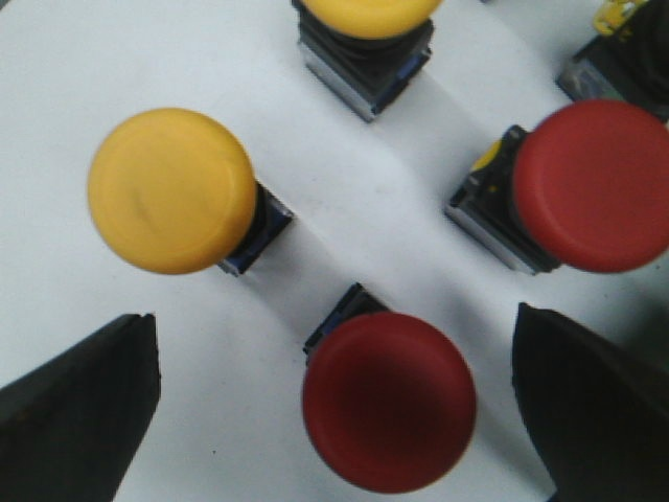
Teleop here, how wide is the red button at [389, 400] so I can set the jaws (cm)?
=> My estimate is 4.0cm.
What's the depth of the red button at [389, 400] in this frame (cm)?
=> It's 11.4cm away.
